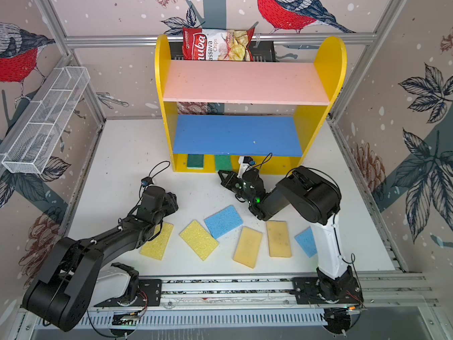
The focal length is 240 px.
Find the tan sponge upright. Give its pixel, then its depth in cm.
(278, 241), 83.7 cm
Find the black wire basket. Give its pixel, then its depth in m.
(260, 50), 0.928 m
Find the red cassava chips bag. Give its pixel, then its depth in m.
(200, 44), 0.874 m
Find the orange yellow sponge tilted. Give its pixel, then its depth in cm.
(246, 253), 81.6 cm
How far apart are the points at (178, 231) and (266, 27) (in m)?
0.826
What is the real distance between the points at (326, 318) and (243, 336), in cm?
24.6
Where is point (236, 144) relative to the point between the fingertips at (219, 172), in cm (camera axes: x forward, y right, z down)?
-5.6, 6.3, -11.4
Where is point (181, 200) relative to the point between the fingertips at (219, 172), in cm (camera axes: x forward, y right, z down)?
-5.8, -15.0, 10.1
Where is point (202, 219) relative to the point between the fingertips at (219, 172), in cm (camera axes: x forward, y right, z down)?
-10.0, -7.0, 15.8
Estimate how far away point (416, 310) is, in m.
0.733
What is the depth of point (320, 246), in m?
0.621
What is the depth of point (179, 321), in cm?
70.6
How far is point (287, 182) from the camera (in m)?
0.608
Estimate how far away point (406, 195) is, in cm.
83.0
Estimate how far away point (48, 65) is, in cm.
91.0
